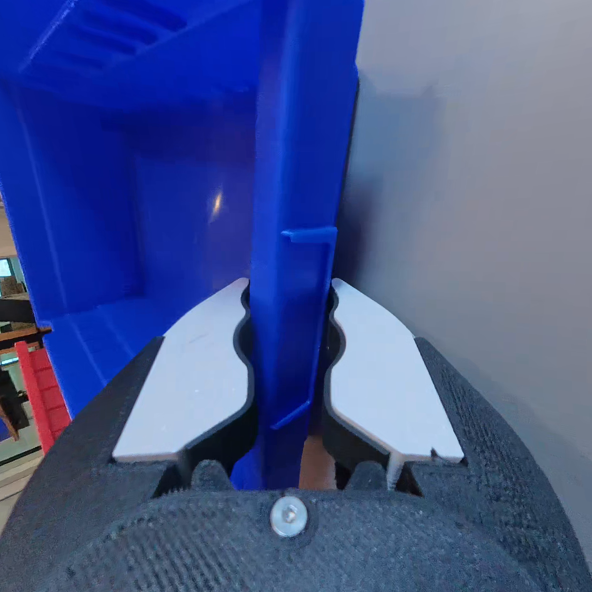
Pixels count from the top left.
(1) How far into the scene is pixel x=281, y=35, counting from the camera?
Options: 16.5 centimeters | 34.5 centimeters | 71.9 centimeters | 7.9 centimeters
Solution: 7.9 centimeters
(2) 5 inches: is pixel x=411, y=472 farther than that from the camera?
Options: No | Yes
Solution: No
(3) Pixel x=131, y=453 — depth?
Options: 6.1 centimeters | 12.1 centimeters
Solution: 6.1 centimeters
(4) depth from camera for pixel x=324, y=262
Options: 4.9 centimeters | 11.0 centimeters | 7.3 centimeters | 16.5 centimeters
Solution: 11.0 centimeters
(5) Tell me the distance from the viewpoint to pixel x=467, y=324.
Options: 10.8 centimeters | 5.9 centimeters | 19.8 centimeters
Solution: 10.8 centimeters
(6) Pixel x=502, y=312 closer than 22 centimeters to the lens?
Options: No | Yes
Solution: Yes
